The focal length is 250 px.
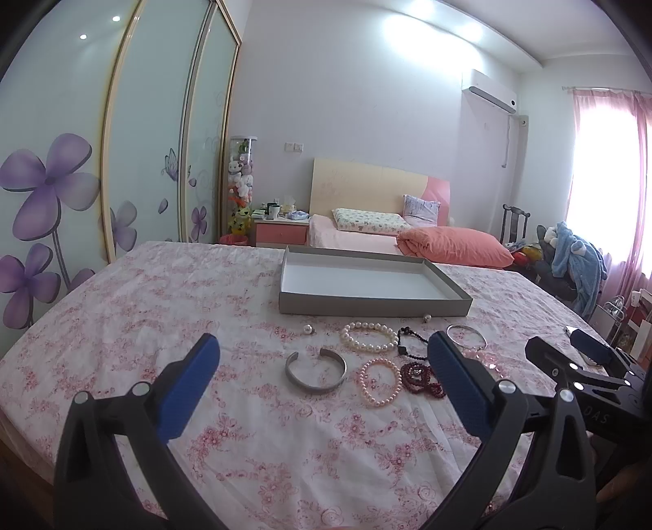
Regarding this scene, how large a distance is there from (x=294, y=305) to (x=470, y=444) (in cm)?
28.4

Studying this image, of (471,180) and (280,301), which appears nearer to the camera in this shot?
(280,301)

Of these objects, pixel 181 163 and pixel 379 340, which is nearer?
pixel 379 340

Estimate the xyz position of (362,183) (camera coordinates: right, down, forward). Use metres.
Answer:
(0.361, -0.795, 2.315)

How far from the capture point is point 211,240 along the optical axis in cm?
212.3

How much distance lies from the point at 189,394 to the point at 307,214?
224.6cm

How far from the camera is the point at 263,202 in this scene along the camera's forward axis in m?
2.353

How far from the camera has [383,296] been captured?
437 mm

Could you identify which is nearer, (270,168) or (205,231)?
(205,231)

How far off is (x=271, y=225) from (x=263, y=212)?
0.178 meters

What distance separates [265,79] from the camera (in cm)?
188.0

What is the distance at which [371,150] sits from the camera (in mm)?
2269

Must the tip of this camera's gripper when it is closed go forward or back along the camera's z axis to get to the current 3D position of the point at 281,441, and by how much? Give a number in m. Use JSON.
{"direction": "forward", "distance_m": 0.040}

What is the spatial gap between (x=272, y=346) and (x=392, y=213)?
2.370 m

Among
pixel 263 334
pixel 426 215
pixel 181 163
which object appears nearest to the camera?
pixel 263 334

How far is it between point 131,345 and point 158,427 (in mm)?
264

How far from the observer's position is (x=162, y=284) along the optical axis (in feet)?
1.225

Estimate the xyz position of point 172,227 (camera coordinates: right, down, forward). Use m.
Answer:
(-0.967, -0.245, 1.365)

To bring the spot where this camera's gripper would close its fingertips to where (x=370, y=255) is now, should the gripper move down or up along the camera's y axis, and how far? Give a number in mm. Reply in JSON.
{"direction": "up", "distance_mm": 57}

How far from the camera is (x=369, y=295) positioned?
43.7 centimetres

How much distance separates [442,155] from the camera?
2.337 metres

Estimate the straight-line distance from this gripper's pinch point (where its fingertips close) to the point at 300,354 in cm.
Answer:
16.7

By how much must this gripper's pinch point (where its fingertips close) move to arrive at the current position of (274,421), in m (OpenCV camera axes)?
(-0.044, 0.104, 0.058)

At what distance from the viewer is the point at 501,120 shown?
2191mm

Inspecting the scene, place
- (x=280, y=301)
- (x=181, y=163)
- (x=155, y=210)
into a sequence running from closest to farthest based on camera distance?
1. (x=280, y=301)
2. (x=155, y=210)
3. (x=181, y=163)

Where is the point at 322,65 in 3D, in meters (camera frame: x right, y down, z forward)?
(-0.025, -1.965, 1.882)

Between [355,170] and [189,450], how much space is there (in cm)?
241.6
